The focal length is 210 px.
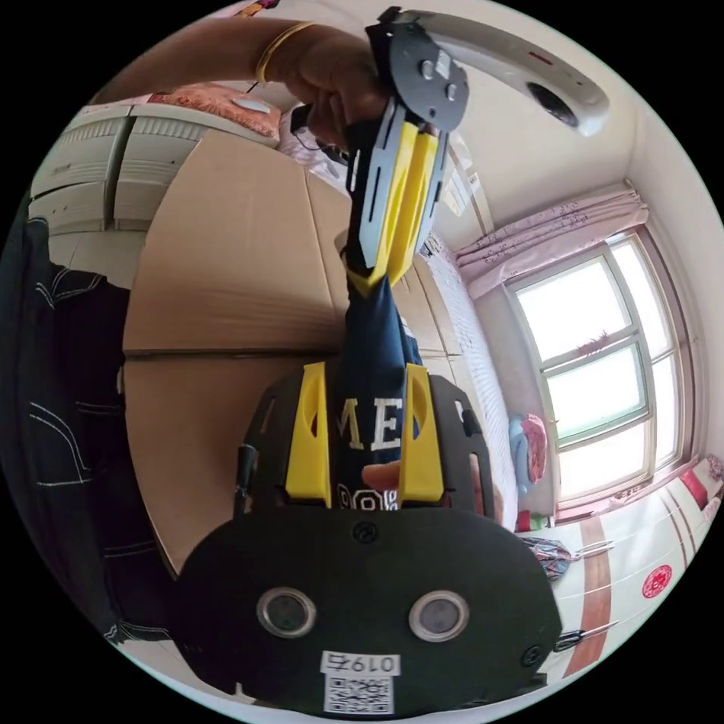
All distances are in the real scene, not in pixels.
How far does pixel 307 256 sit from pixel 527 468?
1903 mm

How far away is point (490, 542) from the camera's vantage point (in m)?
0.037

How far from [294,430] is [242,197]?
1.052 feet

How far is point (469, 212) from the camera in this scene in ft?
4.488

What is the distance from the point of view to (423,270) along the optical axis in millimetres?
743

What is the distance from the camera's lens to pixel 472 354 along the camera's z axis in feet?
3.332

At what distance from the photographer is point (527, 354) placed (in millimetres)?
1663

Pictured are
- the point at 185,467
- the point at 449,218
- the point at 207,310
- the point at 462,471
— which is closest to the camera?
the point at 462,471

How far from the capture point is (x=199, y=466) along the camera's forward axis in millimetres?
115

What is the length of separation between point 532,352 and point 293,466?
91.66 inches

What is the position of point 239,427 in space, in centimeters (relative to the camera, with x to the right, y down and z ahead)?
(-9.8, 5.2, 15.0)

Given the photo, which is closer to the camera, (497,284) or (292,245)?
(292,245)

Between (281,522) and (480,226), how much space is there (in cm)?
225.9

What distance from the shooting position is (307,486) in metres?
0.060

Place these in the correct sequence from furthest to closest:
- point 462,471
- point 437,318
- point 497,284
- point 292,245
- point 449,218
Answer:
point 497,284
point 449,218
point 437,318
point 292,245
point 462,471

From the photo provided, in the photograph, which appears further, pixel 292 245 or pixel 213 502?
pixel 292 245

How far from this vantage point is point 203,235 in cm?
16.4

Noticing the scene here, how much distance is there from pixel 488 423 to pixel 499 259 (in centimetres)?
161.2

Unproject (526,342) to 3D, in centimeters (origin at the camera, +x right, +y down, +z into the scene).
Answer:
(155.1, -19.0, 166.8)

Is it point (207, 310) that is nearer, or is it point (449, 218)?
point (207, 310)

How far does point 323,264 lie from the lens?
0.980 ft

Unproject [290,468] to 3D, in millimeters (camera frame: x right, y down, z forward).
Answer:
(-25, 36, 65)

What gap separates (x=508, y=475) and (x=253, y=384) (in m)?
1.498
